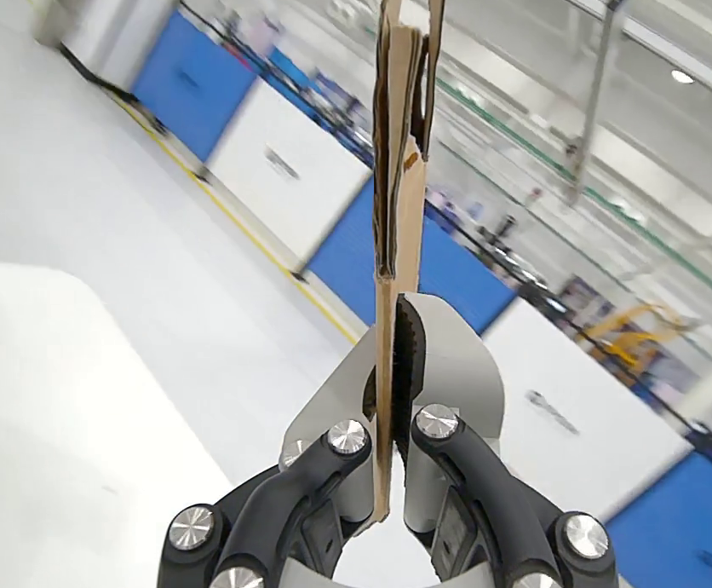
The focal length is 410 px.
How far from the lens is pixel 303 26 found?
4.50 m

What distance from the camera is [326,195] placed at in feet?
11.03

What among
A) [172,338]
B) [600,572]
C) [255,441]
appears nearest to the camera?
[600,572]

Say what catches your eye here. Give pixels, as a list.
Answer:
- carton (400,137)

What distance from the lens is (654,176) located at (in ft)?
12.05

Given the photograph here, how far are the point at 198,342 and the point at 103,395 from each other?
4.675 feet

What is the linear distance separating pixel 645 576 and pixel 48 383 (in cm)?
343.8

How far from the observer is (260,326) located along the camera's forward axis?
233.8cm

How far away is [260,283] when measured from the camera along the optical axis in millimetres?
2785

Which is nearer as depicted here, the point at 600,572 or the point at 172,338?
the point at 600,572

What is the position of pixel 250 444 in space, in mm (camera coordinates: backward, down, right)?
(-1583, 568, -406)

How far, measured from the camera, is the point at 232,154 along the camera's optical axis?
12.185 ft

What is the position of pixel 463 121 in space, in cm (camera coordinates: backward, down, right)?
(-452.1, -193.8, 116.9)

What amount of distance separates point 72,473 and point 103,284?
1.62 metres

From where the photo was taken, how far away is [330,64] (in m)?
4.44

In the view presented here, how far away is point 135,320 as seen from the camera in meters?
1.78

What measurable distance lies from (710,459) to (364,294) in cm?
265.5

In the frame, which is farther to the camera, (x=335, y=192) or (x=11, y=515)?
(x=335, y=192)
